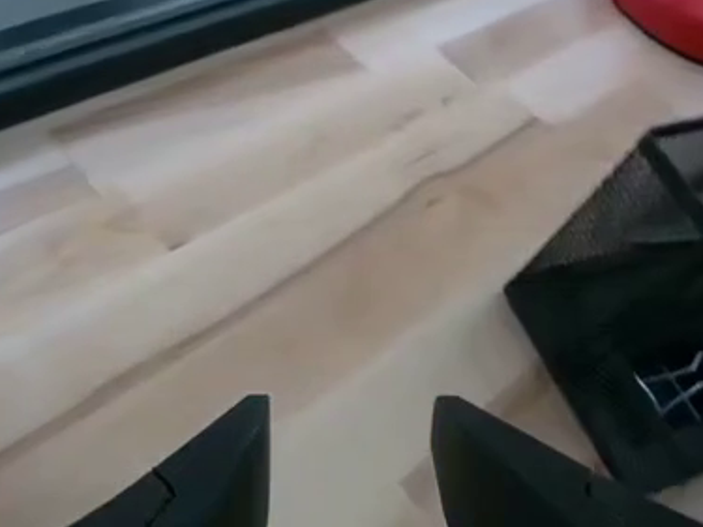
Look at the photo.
Along the approach axis only, how far from the fingertips to the organizer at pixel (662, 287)?
(A) 240 mm (B) 110 mm (C) 525 mm
B
How far sideways must you move the gripper to be aligned with the organizer?
(A) 119 mm to the right (B) 119 mm to the left
A
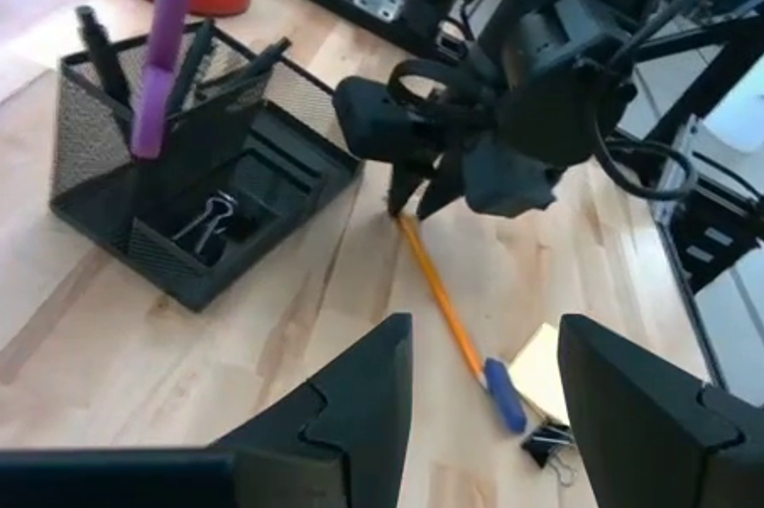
Along the approach axis only, how far from the fingertips to the black pen at pixel (93, 36)?
(A) 243 mm (B) 156 mm
B
How far sideways must you move the gripper to be aligned with the black pen at pixel (93, 36)?
(A) 161 mm to the left (B) 161 mm to the right
A
